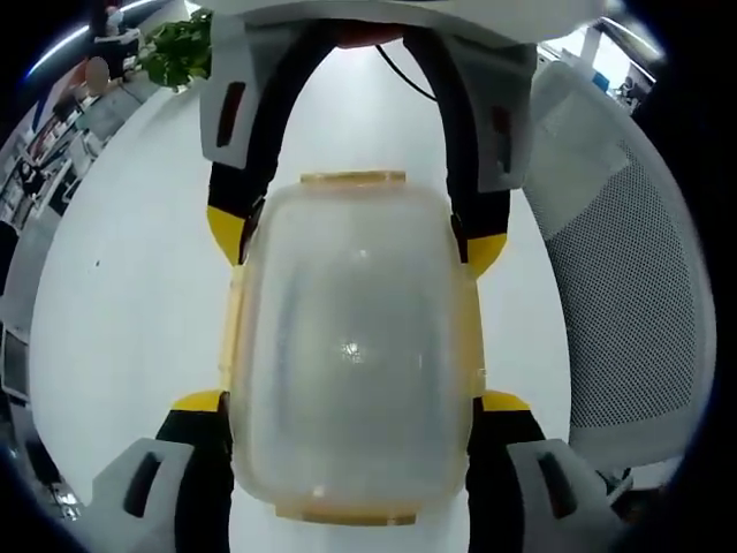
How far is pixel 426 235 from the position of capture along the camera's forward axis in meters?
0.168

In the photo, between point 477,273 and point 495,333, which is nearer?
point 477,273

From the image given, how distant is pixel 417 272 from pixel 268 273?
10.1 cm

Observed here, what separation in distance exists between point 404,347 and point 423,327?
0.017 m

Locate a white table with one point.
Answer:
(127, 300)

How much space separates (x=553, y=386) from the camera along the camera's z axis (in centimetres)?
14.2

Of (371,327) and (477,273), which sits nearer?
(477,273)

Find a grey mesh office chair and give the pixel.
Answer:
[622, 277]

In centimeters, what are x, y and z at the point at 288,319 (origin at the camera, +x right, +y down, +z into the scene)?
(-4.6, 2.6, 15.0)

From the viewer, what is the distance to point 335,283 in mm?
157

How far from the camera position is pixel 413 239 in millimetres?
167

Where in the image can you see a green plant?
(179, 48)

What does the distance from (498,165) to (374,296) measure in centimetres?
10.5

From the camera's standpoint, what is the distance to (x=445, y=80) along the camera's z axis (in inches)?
2.32

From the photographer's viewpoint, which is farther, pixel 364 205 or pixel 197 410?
pixel 364 205

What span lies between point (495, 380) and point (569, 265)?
161 mm

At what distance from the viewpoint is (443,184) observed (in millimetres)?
221

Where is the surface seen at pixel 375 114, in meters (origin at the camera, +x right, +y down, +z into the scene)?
(0.021, -0.222, 0.276)

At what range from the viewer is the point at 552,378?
0.145 metres

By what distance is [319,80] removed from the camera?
0.340m
